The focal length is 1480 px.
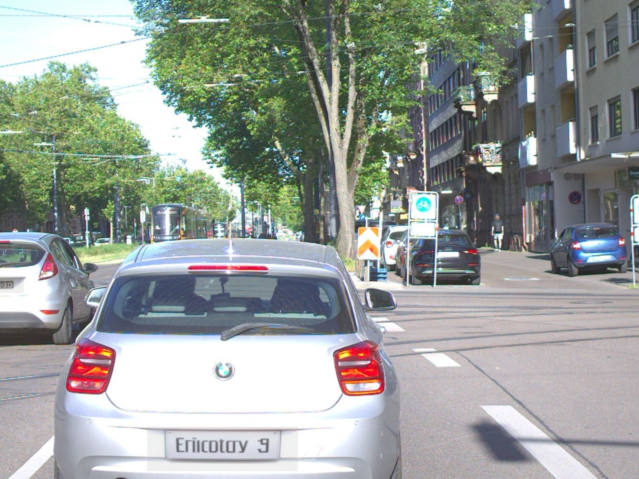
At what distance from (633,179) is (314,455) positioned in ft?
145

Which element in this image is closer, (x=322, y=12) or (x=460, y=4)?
(x=460, y=4)

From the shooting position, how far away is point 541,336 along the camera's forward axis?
62.1ft

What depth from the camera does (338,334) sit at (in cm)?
684

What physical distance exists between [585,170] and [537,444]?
152 feet

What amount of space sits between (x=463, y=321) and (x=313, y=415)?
1539 centimetres

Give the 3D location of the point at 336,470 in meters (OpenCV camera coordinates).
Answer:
(0.08, 1.03, 6.66)

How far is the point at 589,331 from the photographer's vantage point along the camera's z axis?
64.1ft

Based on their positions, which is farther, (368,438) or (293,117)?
(293,117)

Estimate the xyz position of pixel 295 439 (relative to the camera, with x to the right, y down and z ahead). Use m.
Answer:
(-0.10, 0.88, 6.59)

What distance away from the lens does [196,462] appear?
6630 mm

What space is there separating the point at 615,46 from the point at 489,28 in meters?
7.31

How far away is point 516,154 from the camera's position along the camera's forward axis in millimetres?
76792

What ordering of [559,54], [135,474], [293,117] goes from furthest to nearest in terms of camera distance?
[293,117], [559,54], [135,474]

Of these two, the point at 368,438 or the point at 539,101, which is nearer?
the point at 368,438

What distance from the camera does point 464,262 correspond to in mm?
37523

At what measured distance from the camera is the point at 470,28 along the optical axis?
46.7 meters

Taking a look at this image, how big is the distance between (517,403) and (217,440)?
567 centimetres

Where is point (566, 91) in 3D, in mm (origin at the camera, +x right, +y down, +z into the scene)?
(10316, -6159, 61971)

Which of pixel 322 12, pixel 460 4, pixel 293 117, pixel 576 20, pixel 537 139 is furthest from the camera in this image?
pixel 293 117

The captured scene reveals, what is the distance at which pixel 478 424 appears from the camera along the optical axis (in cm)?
1109

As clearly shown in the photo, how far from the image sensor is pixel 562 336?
61.7ft

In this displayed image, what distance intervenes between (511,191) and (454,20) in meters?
29.7
